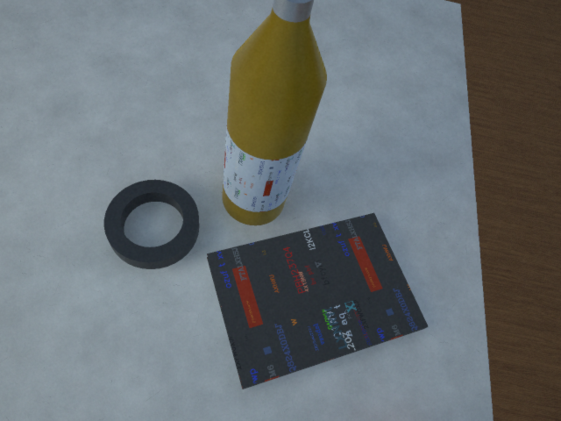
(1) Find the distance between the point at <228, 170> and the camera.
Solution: Looks like 482 mm.
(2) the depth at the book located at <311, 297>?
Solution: The depth is 511 mm.
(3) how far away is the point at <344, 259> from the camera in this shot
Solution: The point at <344, 259> sits about 543 mm away.
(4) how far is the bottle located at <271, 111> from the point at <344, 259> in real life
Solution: roughly 252 mm
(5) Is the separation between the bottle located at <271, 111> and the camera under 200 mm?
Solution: No
